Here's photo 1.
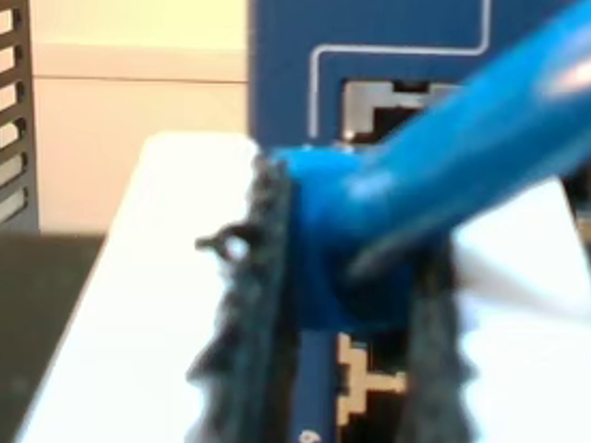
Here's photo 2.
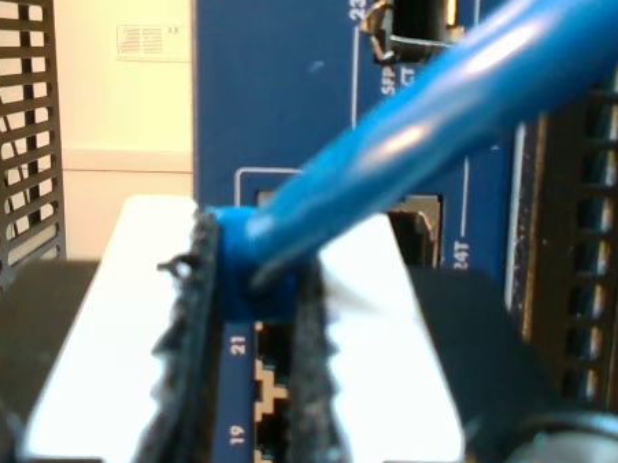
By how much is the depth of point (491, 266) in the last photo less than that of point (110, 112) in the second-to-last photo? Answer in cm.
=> 230.9 centimeters.
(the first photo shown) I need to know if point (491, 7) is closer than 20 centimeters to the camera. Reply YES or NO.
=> YES.
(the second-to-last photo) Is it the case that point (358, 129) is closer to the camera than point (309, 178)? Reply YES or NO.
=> NO.
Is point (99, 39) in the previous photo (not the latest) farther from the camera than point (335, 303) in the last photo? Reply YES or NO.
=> YES.
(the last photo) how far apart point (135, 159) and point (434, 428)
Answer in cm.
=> 237.0 centimeters.
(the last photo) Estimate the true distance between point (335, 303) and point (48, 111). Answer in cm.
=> 45.2 centimeters.
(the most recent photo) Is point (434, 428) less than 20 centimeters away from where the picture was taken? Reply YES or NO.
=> YES.
